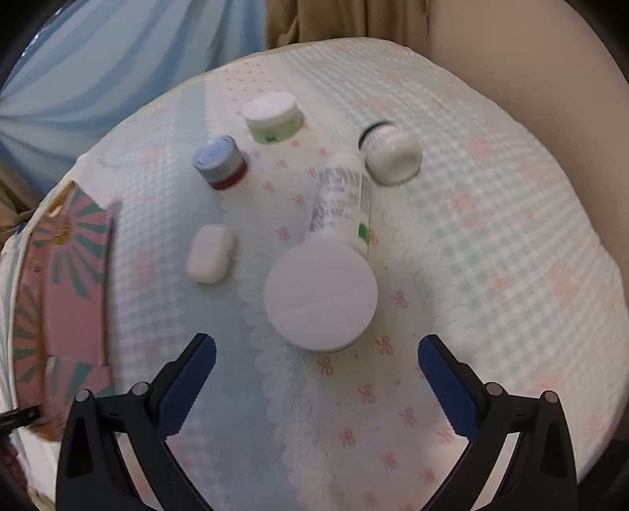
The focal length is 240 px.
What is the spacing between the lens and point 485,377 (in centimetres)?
14.4

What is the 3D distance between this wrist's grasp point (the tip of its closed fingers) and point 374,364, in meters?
0.067

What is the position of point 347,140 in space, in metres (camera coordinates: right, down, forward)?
(0.038, -0.151, 0.253)

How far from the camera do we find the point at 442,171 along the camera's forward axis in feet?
0.724

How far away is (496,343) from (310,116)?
336 mm

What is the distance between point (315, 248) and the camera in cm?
14.8

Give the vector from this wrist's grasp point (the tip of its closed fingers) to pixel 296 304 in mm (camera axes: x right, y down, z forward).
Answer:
(-12, -16, 9)

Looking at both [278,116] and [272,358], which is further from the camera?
[278,116]

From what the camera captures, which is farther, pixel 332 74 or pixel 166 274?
pixel 332 74

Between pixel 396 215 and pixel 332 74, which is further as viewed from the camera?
pixel 332 74

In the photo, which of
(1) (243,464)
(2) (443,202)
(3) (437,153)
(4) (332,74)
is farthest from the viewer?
(4) (332,74)

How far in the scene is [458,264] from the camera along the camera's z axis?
0.184m

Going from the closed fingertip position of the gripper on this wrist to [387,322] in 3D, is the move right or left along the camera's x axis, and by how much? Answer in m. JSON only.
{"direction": "right", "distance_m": 0.054}

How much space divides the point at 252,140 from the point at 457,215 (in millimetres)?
257

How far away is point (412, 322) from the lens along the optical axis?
0.571ft

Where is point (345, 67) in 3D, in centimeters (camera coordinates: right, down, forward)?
(5.6, -37.2, 32.8)

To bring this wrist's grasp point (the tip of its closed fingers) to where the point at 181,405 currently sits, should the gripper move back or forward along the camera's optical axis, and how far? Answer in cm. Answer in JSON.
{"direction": "back", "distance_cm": 6.0}

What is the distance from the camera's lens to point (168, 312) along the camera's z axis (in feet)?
0.660

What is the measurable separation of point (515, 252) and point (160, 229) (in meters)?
0.383

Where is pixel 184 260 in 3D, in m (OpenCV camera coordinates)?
(-0.133, -0.009, 0.220)

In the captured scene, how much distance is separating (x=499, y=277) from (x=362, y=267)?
0.143 meters

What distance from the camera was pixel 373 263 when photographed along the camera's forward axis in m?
0.197

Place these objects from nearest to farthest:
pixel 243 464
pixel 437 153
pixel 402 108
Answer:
pixel 243 464, pixel 437 153, pixel 402 108

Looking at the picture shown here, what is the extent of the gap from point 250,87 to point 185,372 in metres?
0.455

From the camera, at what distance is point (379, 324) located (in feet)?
0.583

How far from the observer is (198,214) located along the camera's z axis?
0.239 metres

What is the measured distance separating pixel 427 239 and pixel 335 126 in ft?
0.597
